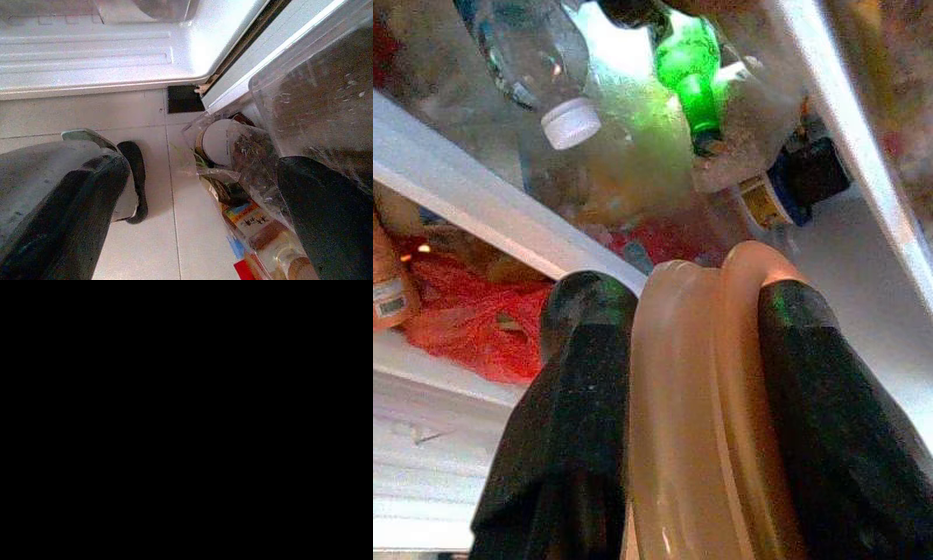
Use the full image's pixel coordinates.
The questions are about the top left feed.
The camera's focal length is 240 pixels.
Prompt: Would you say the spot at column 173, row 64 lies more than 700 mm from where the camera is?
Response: No.

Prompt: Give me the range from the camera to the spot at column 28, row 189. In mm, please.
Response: 96 mm.

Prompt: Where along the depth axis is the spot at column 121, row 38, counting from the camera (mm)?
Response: 504 mm.

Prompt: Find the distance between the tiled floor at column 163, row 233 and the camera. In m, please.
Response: 0.606 m.

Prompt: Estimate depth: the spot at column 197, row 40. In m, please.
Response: 0.493 m.

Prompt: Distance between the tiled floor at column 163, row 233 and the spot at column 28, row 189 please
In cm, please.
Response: 55.9 cm.

